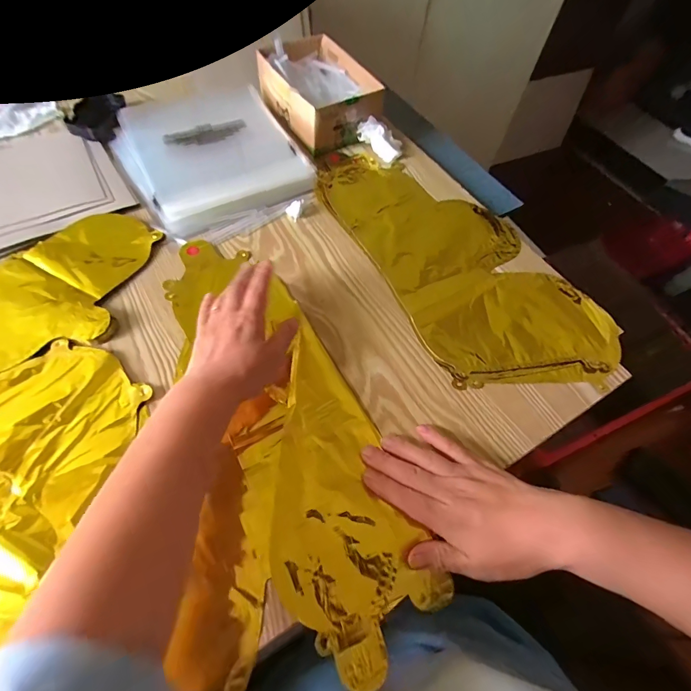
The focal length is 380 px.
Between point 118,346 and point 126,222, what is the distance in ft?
0.58

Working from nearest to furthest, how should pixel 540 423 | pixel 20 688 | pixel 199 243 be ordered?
pixel 20 688
pixel 540 423
pixel 199 243

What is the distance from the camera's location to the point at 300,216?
52.3 centimetres

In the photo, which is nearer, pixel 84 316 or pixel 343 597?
pixel 343 597

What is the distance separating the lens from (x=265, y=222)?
512 mm

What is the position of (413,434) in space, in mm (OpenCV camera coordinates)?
(66, 86, 372)

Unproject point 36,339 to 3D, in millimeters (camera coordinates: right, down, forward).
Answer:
(-319, -6, 397)

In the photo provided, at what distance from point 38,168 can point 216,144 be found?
0.791 feet

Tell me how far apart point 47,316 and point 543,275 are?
57.6 centimetres

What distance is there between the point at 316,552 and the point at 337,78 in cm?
66.6

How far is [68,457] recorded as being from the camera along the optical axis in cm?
34.1

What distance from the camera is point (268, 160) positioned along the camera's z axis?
1.836 feet

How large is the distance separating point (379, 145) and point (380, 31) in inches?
25.52

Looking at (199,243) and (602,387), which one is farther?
(199,243)

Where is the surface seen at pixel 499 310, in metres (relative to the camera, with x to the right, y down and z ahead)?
(0.184, -0.041, 0.457)

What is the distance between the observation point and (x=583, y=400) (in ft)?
1.33

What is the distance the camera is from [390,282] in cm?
46.8

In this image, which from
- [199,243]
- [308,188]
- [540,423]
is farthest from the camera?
[308,188]

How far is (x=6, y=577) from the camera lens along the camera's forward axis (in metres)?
0.29

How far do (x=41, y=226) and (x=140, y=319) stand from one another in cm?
20.8

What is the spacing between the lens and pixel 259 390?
339 millimetres

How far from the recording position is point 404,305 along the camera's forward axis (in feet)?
1.48

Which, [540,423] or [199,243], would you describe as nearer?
[540,423]
